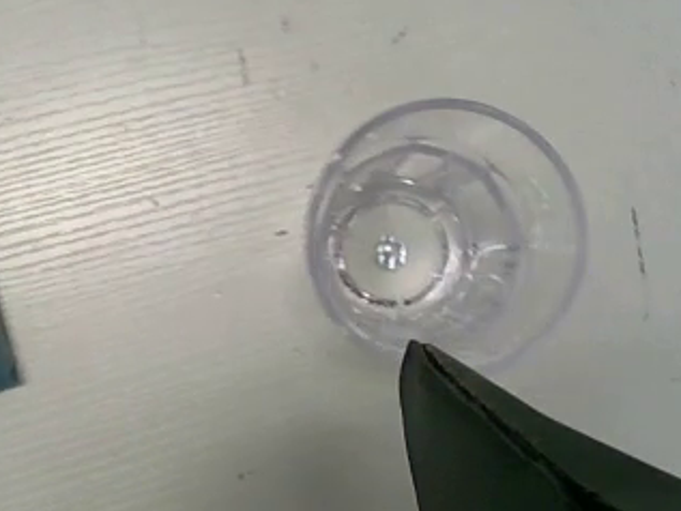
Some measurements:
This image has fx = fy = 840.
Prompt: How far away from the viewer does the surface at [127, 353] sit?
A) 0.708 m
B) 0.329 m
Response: B)

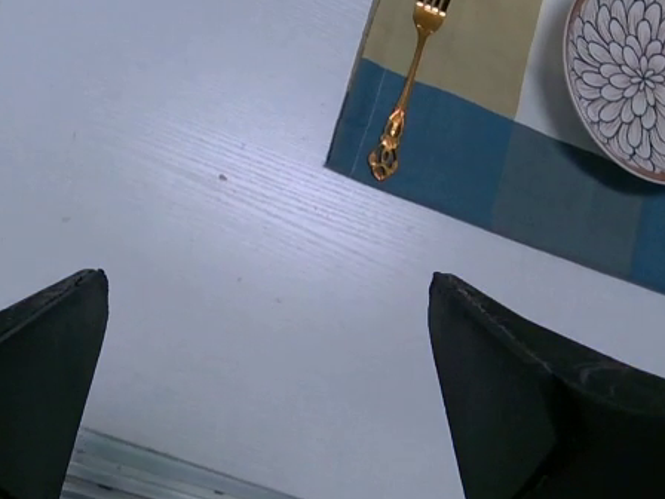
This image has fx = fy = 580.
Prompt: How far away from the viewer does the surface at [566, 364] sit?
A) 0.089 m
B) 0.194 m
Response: A)

